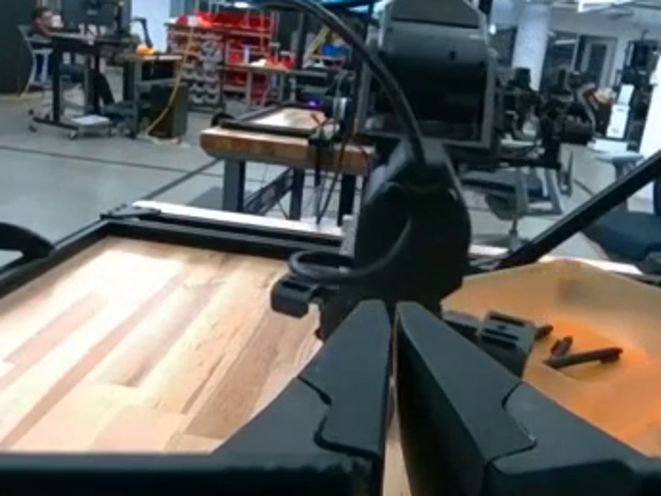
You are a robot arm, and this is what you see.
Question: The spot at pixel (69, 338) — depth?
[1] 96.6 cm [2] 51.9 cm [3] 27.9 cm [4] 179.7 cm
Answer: 2

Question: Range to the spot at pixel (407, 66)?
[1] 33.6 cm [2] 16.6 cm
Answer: 1

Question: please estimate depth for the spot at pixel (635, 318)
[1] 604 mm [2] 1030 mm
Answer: 1

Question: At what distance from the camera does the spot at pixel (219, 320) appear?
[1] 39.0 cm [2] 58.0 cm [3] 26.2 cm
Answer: 2

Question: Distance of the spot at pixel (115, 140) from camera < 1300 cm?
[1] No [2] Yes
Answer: 2

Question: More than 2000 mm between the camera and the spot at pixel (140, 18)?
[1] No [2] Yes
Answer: 2

